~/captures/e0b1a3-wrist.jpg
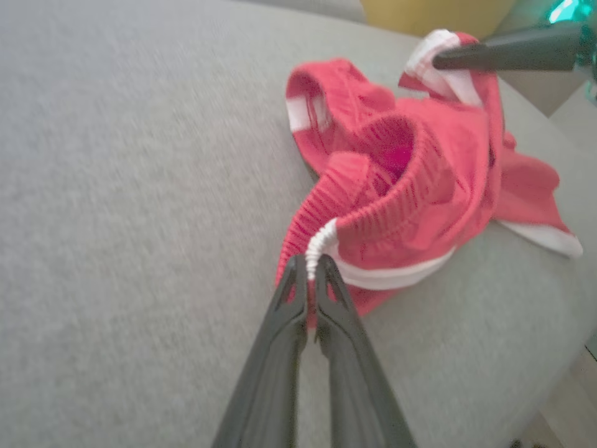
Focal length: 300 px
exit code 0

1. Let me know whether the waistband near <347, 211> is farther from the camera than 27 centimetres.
no
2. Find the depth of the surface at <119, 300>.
11.9 centimetres
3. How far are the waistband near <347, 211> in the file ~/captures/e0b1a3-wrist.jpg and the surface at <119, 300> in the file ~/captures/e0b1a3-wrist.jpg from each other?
9.5 centimetres
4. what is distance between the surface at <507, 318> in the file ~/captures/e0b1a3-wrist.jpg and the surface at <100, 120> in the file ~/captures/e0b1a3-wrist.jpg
28.2 centimetres
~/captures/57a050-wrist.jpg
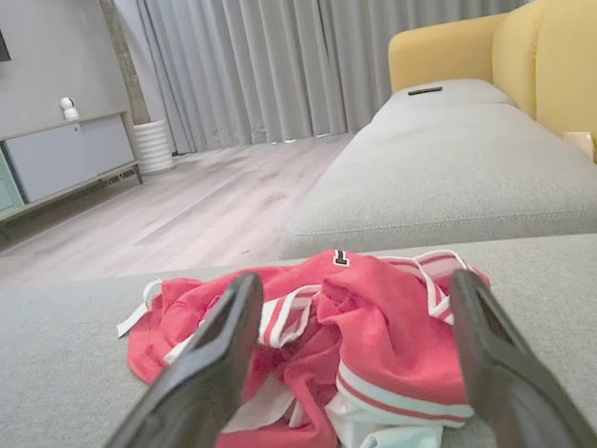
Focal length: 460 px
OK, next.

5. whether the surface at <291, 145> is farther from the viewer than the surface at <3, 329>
yes
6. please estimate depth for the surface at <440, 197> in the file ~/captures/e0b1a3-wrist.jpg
12.3 centimetres
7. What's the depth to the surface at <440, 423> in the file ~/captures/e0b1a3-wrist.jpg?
14.7 centimetres
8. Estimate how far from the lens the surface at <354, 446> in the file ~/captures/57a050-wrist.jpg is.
22.4 centimetres
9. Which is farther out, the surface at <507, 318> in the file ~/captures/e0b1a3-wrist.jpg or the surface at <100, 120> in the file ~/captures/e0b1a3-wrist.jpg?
the surface at <507, 318> in the file ~/captures/e0b1a3-wrist.jpg
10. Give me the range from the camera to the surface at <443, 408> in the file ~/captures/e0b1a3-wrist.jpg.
15.2 centimetres
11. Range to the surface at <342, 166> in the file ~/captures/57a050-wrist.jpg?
102.5 centimetres
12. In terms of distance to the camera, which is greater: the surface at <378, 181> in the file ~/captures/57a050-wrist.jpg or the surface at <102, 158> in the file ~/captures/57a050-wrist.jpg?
the surface at <102, 158> in the file ~/captures/57a050-wrist.jpg
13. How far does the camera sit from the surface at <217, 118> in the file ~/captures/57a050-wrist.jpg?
432.8 centimetres
